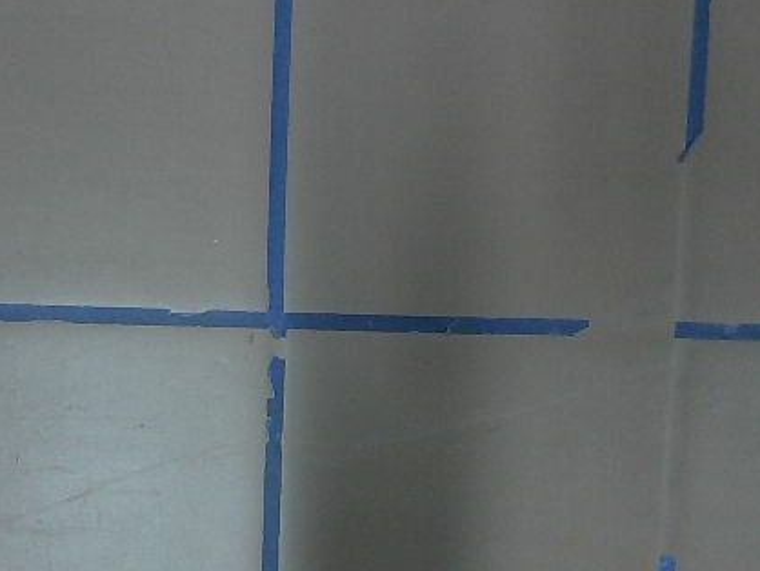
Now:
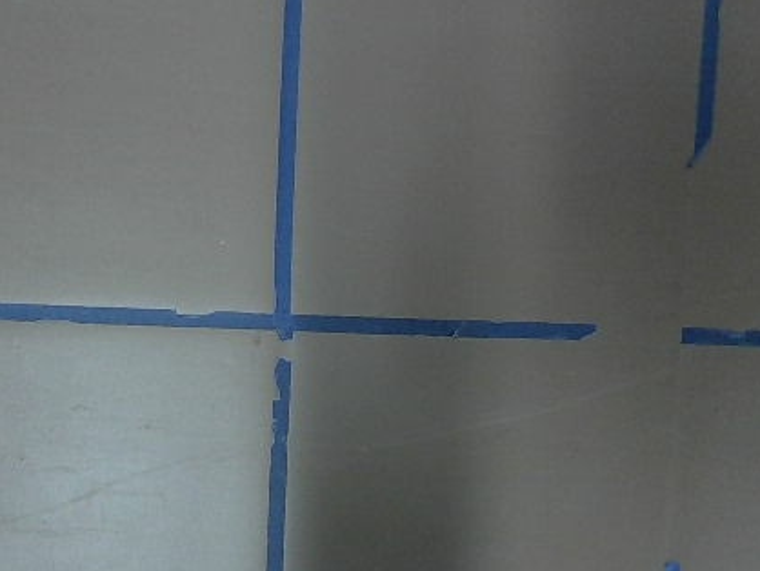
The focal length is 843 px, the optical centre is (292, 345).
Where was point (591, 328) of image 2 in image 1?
[584, 323]
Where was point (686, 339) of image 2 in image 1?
[679, 333]
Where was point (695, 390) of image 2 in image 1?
[689, 384]
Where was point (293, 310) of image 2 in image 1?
[286, 308]
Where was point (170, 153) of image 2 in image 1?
[162, 153]
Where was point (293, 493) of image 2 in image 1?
[288, 491]
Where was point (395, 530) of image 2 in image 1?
[390, 526]
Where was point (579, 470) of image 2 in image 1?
[574, 465]
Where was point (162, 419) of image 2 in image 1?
[157, 417]
